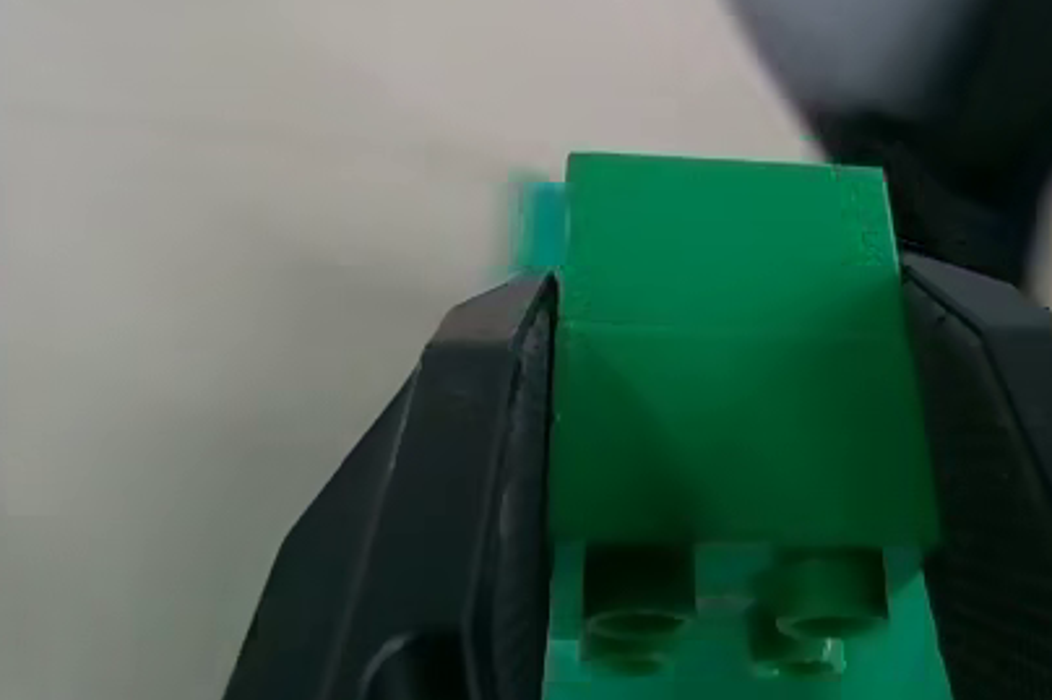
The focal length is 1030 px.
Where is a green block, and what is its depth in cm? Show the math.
Pixel: (735, 386)
Endpoints: (557, 347), (906, 354)
Span in the image = √((906 - 557)² + (354 - 347)²) = 349 px
True span ≈ 3.0 cm
Depth = focal length · true span / span in the image = 1030 · 3.0 / 349 = 8.9 cm
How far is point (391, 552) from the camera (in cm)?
6.2
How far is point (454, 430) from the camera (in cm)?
7.0
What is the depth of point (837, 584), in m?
0.085
